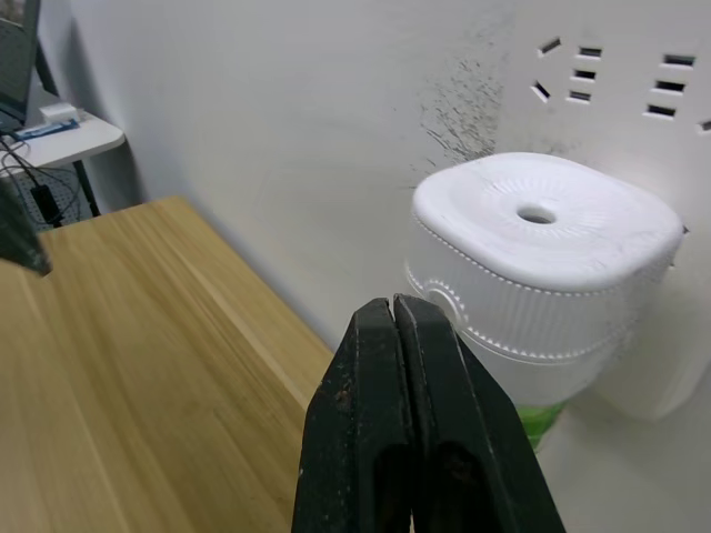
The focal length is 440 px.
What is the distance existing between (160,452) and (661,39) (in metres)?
0.353

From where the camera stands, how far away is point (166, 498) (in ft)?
0.940

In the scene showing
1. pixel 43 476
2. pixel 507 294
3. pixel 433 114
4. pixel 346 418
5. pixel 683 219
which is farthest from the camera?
pixel 43 476

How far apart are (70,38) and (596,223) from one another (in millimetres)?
1023

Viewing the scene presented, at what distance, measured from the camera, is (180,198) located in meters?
0.572

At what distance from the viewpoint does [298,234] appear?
0.384 m

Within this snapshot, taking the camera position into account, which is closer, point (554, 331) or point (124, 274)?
point (554, 331)

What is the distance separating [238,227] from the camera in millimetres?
493

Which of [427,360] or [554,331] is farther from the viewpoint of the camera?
[554,331]

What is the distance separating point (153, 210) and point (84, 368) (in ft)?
0.794

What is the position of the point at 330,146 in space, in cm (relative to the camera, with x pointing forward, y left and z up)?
(29.0, 1.7, 8.0)

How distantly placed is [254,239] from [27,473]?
27.0 centimetres

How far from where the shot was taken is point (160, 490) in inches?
11.41

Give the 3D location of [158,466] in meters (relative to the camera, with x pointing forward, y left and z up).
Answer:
(0.302, 0.139, -0.142)

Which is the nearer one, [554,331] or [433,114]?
[554,331]

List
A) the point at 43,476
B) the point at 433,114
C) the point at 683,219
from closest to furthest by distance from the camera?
the point at 683,219 < the point at 433,114 < the point at 43,476

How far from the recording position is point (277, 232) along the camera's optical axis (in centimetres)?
41.8

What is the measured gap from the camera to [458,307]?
10.6cm

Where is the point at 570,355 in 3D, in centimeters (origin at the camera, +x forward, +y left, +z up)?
(10.1, -5.1, -2.1)

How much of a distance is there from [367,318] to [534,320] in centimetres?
4.0

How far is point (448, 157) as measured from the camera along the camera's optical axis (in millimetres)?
217

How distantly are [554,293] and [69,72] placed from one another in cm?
111.0

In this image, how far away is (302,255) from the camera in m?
0.394
